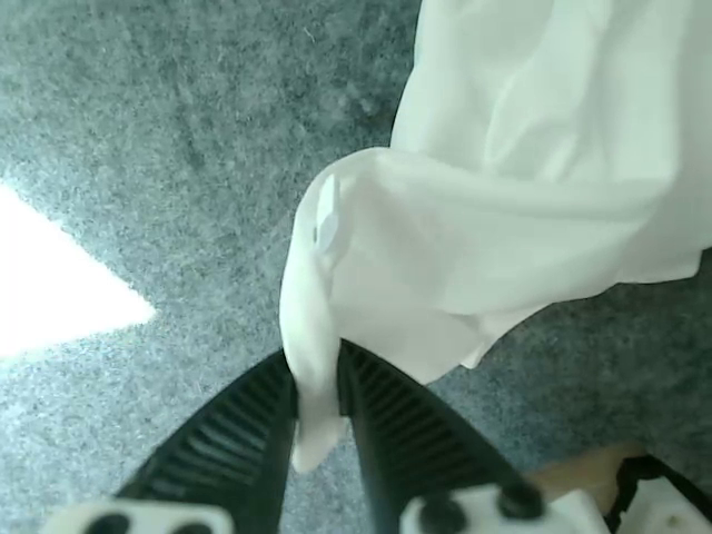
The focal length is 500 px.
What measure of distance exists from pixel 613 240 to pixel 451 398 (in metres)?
0.080

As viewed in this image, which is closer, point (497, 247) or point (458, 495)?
point (458, 495)

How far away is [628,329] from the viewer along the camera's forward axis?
0.569 feet

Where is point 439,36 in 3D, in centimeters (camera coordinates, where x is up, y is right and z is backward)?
(6.7, 2.5, -14.5)

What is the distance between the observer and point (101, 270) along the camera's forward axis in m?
0.189

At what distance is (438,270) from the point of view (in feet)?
0.468

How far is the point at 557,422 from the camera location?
18.2cm

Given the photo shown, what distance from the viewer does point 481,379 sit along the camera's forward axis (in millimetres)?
181

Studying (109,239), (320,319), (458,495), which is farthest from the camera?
(109,239)

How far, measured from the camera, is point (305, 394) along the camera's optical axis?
12.1cm

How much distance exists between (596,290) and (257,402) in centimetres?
11.1

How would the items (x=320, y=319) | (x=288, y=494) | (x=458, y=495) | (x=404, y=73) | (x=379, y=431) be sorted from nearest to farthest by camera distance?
1. (x=458, y=495)
2. (x=379, y=431)
3. (x=320, y=319)
4. (x=404, y=73)
5. (x=288, y=494)

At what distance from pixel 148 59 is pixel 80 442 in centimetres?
15.6

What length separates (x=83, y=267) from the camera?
19.0 cm

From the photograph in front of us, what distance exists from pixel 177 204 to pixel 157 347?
0.058 meters

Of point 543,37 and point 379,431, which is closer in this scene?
point 379,431

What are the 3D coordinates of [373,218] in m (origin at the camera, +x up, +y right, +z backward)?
(0.013, 0.005, -0.133)

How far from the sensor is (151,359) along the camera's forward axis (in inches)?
7.74

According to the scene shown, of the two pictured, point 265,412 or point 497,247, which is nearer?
point 265,412

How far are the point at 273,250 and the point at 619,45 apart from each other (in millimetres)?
121

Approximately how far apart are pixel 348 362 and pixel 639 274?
104 mm

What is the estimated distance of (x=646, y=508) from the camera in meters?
0.182

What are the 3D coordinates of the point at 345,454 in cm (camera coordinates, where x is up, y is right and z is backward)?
(-7.4, -0.3, -19.8)
